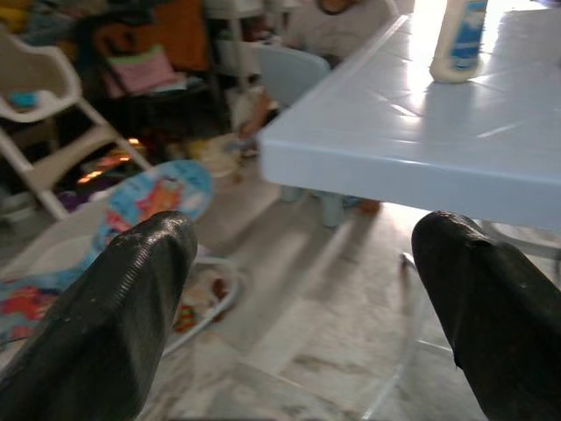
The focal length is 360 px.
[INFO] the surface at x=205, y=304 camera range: 103.5 cm
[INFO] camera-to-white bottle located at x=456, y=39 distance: 38.0 cm
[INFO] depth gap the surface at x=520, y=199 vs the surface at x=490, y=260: 17.4 cm
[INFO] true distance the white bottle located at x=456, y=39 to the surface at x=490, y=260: 39.2 cm
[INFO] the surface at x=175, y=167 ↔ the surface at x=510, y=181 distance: 97.7 cm
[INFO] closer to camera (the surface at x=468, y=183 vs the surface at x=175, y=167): the surface at x=468, y=183
